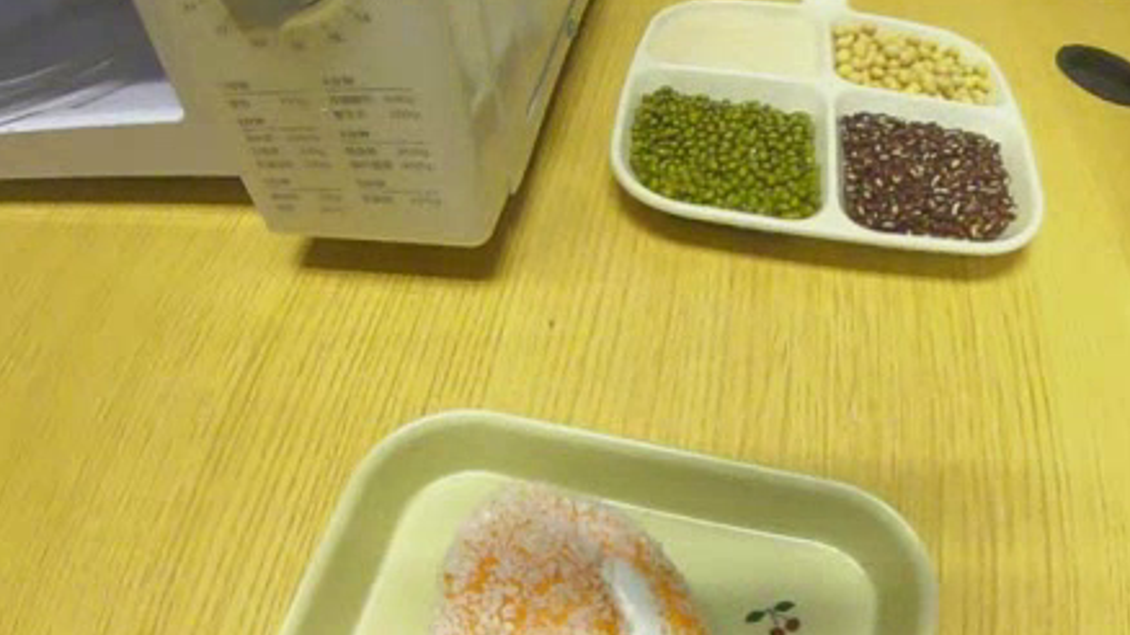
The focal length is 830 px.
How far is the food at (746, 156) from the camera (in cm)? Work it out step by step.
Real span ≈ 6.8 cm
Edges: (629, 136), (815, 168)
Span in the image = √((815 - 629)² + (168 - 136)²) = 189 px
Distance from the camera = focal length × real span / span in the image = 830 × 6.8 / 189 = 29.9 cm
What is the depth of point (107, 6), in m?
0.30
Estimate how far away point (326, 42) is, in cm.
18.6
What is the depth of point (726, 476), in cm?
20.8
